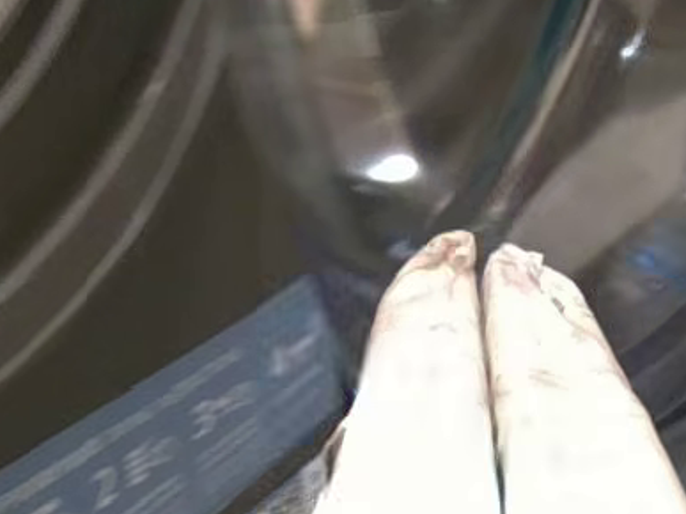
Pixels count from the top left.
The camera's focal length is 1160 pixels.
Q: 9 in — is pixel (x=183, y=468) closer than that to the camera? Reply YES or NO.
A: NO
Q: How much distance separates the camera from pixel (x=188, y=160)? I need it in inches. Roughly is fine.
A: roughly 21 in
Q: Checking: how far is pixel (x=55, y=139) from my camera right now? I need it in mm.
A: roughly 491 mm
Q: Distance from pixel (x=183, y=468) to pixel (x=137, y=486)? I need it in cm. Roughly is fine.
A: roughly 4 cm
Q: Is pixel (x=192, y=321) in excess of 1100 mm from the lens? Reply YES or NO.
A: NO
